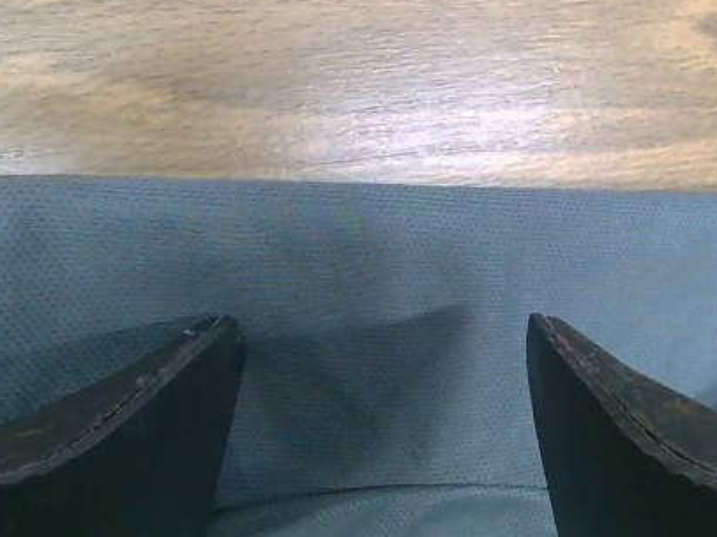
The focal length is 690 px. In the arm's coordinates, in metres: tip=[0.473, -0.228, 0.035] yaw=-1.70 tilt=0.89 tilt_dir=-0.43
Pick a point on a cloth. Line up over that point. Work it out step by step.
Cloth: pixel (382, 536)
Spot straight below the gripper: (362, 319)
Offset right in the image ≈ 0.005 m
Offset up in the image ≈ -0.055 m
Image right, in the arm's axes = (cos(yaw), sin(yaw)) = (cos(-1.70), sin(-1.70)) = (-0.129, -0.992)
Image up, in the arm's axes = (-sin(yaw), cos(yaw)) = (0.992, -0.129)
Move = offset right * image right + offset up * image up = 0.005 * (-0.129, -0.992) + (-0.055) * (0.992, -0.129) = (-0.055, 0.002) m
Target = tip + move = (0.473, -0.228) + (-0.055, 0.002) = (0.418, -0.226) m
Length of the move = sqrt((-0.055)^2 + 0.002^2) = 0.055 m
Lined up to begin with (within 0.02 m)? 0.055 >= 0.02, so no
